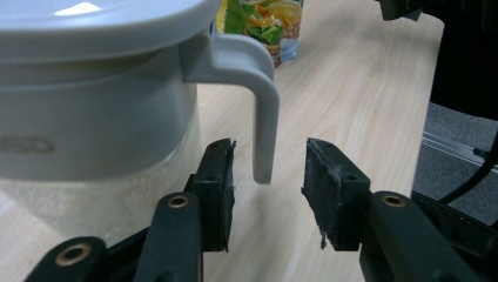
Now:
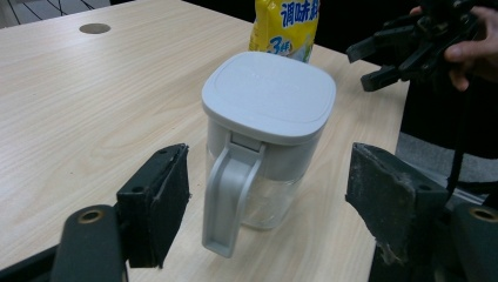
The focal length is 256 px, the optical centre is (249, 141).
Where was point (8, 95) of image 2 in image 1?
out of view
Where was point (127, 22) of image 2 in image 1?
out of view
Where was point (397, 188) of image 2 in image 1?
on the gripper
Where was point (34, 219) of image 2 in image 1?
out of view
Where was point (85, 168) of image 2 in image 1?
out of view
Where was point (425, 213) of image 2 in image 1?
on the gripper
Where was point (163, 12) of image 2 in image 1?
out of view
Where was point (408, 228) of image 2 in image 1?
on the gripper
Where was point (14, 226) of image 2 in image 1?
out of view
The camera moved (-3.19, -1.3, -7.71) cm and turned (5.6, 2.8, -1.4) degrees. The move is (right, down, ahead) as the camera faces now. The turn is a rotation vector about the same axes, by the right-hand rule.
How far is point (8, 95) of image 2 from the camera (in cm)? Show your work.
Same point in image 1: out of view, so can't triangulate
Depth by eye ≈ 28.4 cm
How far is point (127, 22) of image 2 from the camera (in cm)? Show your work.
Same point in image 1: out of view, so can't triangulate
Depth by eye ≈ 47.8 cm
